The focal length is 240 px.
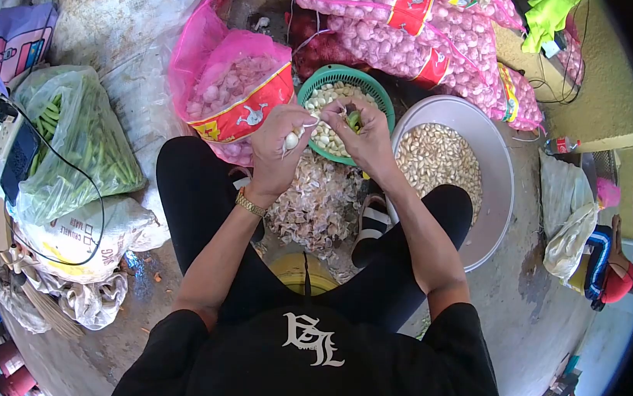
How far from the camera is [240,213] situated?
12.29 inches

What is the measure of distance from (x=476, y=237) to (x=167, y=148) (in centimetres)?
102.0

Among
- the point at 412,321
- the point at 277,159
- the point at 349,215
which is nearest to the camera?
the point at 277,159

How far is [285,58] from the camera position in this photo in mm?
499

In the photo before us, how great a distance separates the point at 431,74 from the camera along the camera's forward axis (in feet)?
2.14

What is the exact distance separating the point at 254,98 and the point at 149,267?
2.528 ft

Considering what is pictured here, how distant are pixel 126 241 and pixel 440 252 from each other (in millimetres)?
597

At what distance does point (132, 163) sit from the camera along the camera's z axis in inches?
15.25

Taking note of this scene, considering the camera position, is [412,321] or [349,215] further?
[349,215]

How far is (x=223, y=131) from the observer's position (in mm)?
500

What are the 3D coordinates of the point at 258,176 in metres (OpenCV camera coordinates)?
(-0.077, -0.029, 0.309)

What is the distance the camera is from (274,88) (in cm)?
49.7

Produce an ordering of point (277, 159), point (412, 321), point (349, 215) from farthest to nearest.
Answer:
point (349, 215) > point (412, 321) > point (277, 159)

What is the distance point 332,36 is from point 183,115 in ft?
1.74

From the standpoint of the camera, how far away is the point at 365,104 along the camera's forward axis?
296 millimetres

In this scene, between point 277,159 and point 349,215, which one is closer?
point 277,159

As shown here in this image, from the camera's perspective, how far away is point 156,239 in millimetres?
575

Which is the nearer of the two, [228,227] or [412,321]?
[228,227]

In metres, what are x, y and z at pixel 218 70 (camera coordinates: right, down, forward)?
(-0.231, -0.315, 0.489)

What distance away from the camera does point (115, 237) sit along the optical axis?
1.161 ft

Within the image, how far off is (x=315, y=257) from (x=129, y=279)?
800 millimetres

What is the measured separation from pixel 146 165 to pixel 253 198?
0.34 meters

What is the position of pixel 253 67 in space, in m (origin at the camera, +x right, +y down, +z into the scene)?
(-0.145, -0.322, 0.508)
